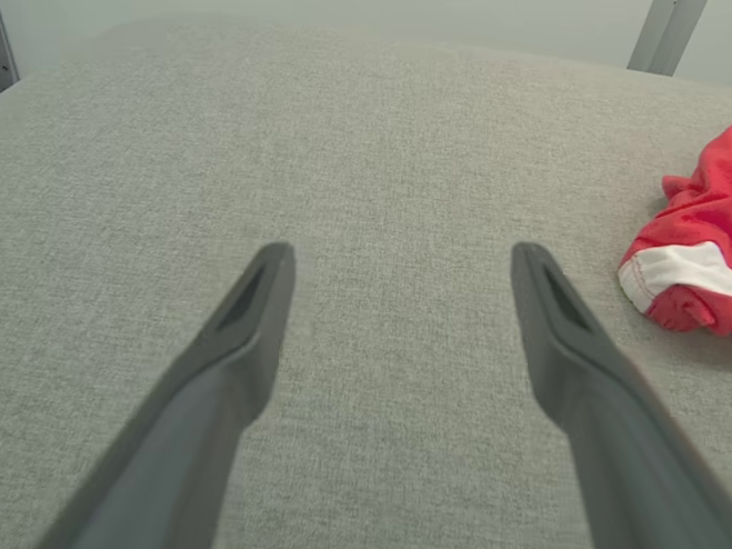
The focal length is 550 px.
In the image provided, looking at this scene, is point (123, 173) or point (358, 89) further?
point (358, 89)

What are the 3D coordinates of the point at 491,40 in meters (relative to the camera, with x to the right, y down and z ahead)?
(0.184, -0.344, 0.765)

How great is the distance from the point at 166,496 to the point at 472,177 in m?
0.262

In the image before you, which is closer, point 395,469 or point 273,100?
point 395,469

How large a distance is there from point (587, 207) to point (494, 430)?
147 millimetres

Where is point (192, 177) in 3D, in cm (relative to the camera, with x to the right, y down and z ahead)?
(-9.0, -5.1, 28.1)

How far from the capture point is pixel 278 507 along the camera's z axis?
185 millimetres

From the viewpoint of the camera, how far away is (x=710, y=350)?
231 millimetres

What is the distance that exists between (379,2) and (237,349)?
0.776m

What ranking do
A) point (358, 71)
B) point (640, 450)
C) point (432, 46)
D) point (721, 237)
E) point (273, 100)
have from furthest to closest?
point (432, 46) > point (358, 71) > point (273, 100) > point (721, 237) > point (640, 450)

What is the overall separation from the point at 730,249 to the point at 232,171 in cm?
24.2

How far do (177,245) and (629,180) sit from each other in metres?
0.252

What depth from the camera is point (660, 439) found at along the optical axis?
0.214 ft

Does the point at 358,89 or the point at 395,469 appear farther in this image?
the point at 358,89

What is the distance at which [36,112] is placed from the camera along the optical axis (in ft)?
1.081

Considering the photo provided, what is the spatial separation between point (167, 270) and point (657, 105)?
375mm

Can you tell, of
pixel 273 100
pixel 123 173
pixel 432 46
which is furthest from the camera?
pixel 432 46

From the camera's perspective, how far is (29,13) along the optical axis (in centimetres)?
80.1

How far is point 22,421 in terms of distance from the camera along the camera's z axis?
19.3 cm

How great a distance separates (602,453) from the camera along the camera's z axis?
68 millimetres

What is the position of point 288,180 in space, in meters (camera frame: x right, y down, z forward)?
(-0.041, -0.050, 0.284)

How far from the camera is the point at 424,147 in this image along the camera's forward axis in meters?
0.318

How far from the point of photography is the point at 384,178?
29.2cm
